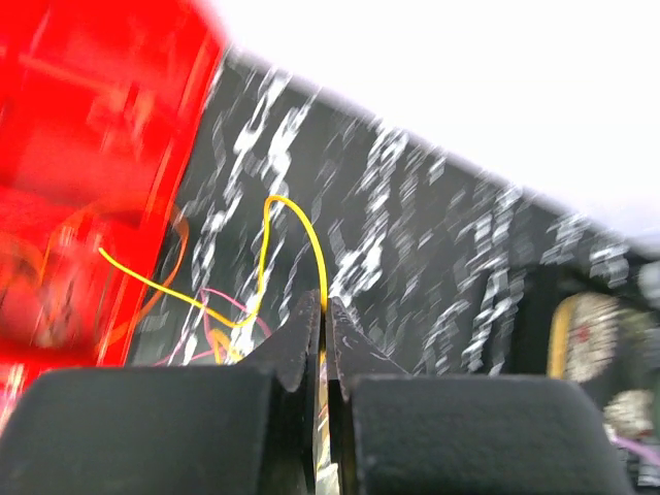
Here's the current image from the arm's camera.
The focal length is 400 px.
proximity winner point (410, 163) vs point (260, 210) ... point (260, 210)
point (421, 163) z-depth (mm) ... 549
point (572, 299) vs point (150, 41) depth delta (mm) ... 173
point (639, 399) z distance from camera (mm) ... 604
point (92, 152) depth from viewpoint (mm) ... 357
